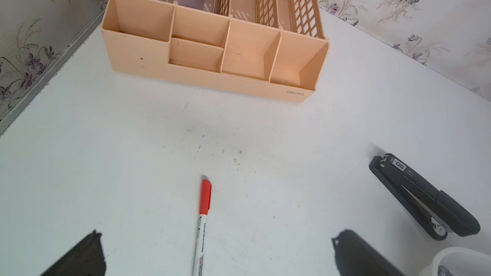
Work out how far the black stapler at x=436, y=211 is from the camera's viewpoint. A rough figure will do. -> 37 centimeters
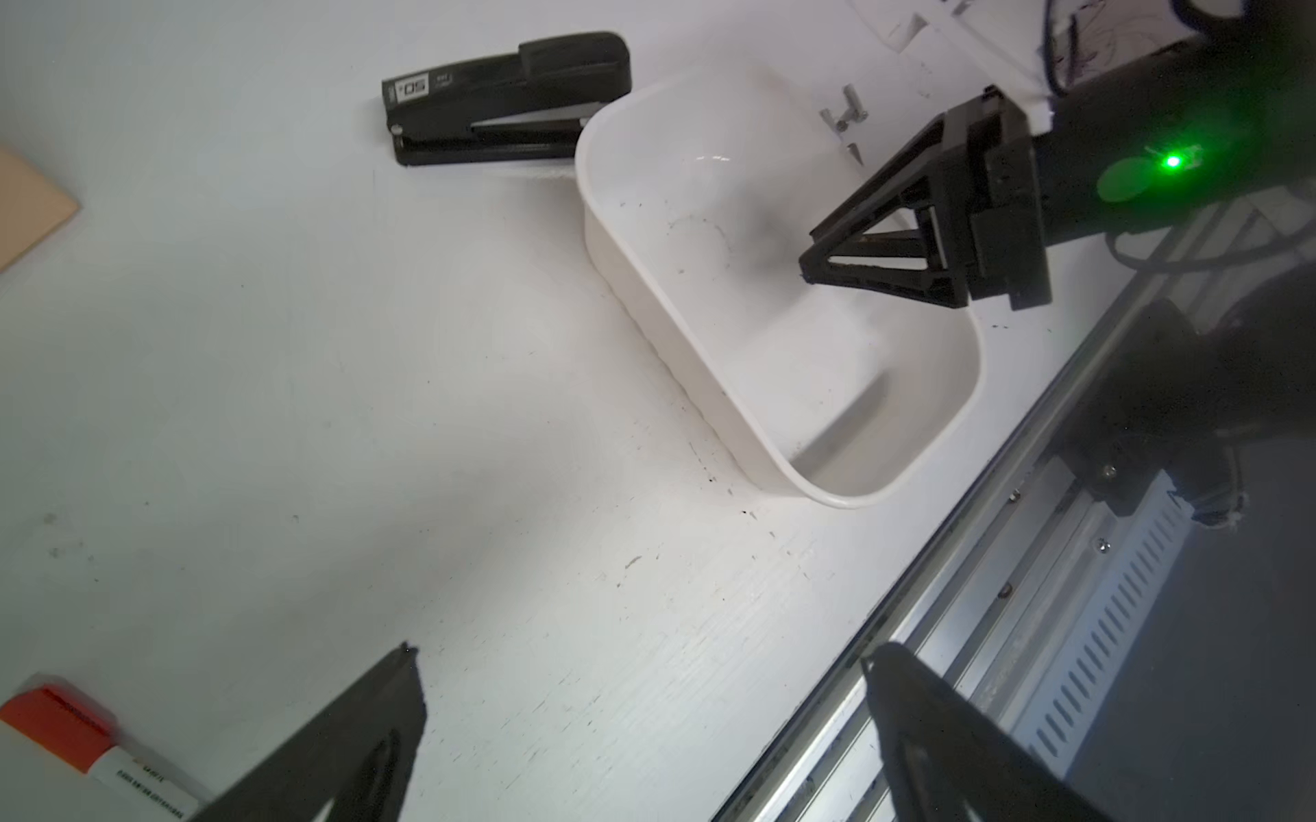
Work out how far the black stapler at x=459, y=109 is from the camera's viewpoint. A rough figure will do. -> 27 centimeters
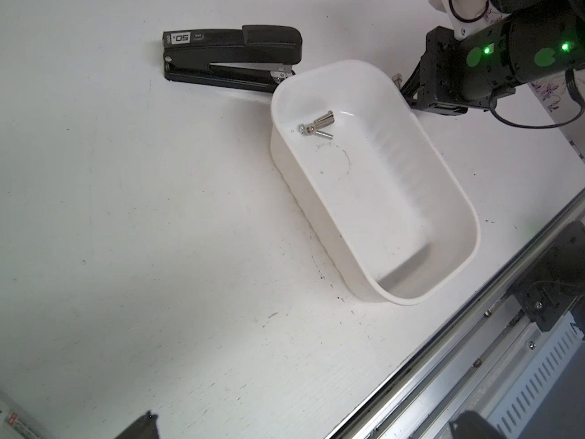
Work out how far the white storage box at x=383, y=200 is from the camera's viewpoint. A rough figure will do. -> 38 centimeters
